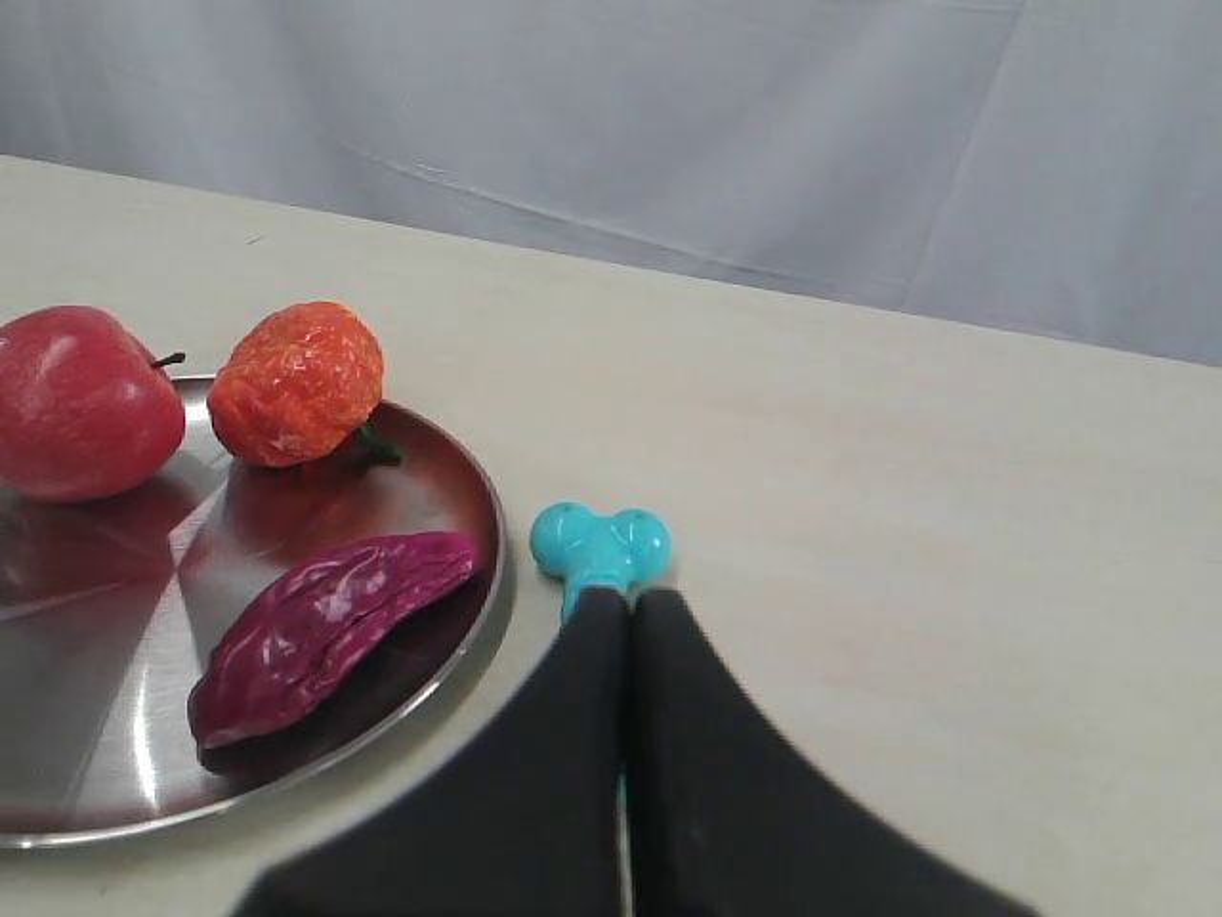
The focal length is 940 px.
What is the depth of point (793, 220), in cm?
96.5
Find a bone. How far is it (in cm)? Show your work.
Position in the image: (602, 545)
Edges: (542, 568), (667, 529)
Apparent span = √((667 − 542)² + (568 − 529)²) = 131 px
True span ≈ 5.5 cm
Distance = focal length × true span / apparent span = 940 × 5.5 / 131 = 39.5 cm
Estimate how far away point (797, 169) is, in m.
0.94
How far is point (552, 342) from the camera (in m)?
0.58
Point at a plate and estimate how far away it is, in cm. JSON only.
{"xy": [96, 652], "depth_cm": 33.9}
